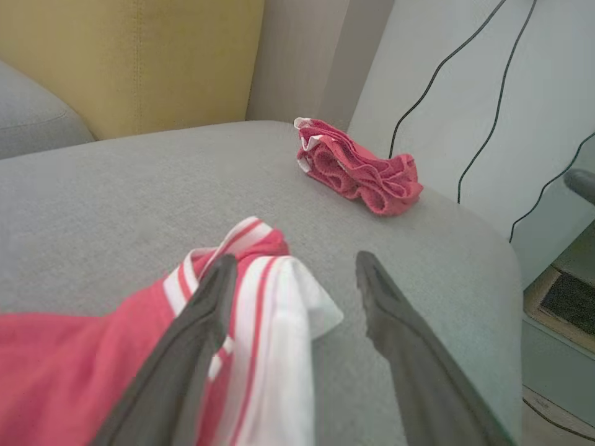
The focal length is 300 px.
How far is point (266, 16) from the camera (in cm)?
62.1
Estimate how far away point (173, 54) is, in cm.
47.3
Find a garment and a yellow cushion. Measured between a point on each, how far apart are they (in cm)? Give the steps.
Garment: pixel (367, 177), depth ≈ 32.4 cm
Yellow cushion: pixel (144, 61), depth ≈ 45.4 cm
Difference in the image plane ≈ 37.0 cm
Depth difference = 45.4 - 32.4 = 13.0 cm
Total distance = √(difference in the image plane² + depth difference²) = √(37.0² + 13.0²) = 39.2 cm
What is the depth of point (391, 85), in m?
0.777
